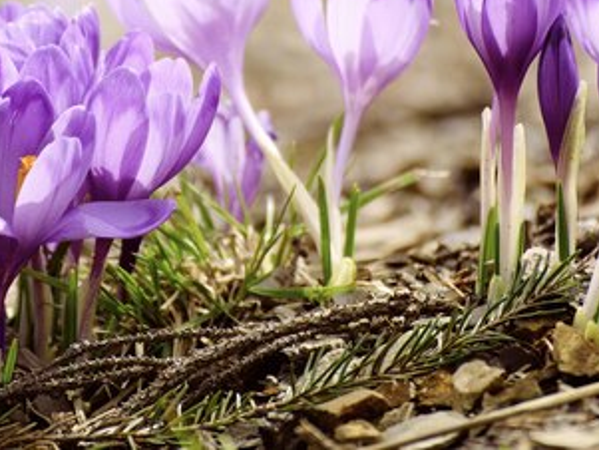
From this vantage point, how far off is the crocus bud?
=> about 53.7cm
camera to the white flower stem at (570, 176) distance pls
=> about 54.2cm
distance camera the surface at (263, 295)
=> about 58.6cm
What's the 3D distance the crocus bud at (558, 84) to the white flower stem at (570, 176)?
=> about 2.5cm
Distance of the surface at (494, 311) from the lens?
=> about 54.0cm
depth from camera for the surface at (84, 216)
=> about 50.8cm
